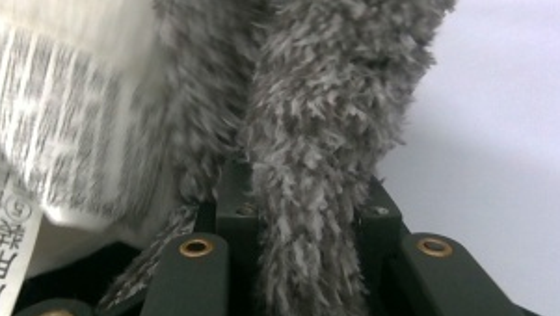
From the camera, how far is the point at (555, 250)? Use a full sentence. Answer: The estimated depth of the point at (555, 250) from the camera is 13.5 cm.
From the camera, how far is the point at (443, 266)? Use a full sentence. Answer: The estimated depth of the point at (443, 266) from the camera is 6.8 cm.
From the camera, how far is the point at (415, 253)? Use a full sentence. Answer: The estimated depth of the point at (415, 253) from the camera is 7.2 cm.
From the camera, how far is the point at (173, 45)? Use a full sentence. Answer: The estimated depth of the point at (173, 45) from the camera is 9.4 cm.
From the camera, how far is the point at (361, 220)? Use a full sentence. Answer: The estimated depth of the point at (361, 220) from the camera is 7.6 cm.
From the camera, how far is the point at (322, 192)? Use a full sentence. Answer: The estimated depth of the point at (322, 192) from the camera is 7.5 cm.
